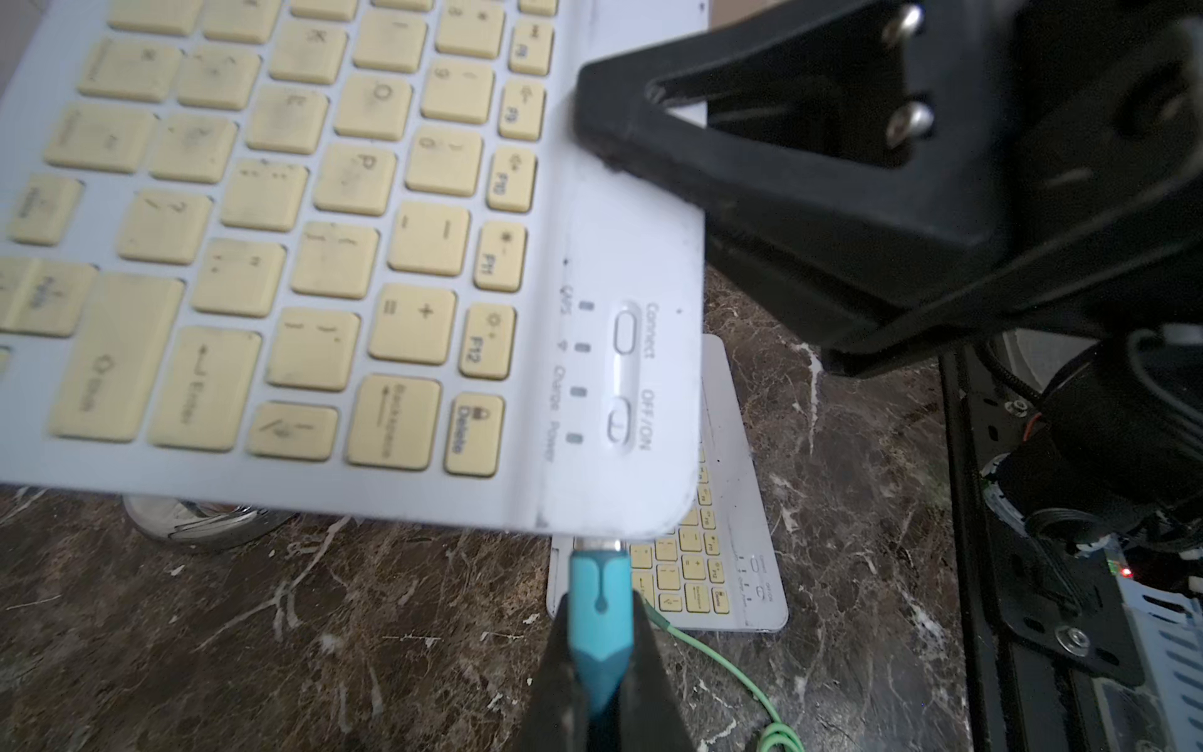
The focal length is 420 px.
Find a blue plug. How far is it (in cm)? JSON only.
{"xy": [600, 586], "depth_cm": 7.2}
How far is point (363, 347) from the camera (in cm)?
7.9
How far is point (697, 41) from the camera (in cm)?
8.8
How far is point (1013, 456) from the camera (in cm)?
29.4
